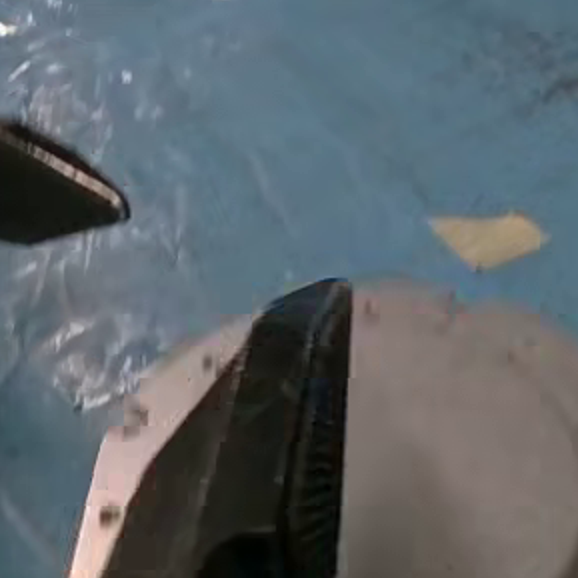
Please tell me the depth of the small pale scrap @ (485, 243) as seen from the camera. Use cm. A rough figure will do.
23 cm or so.
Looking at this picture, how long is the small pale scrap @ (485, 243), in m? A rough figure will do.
Roughly 0.03 m at its longest.
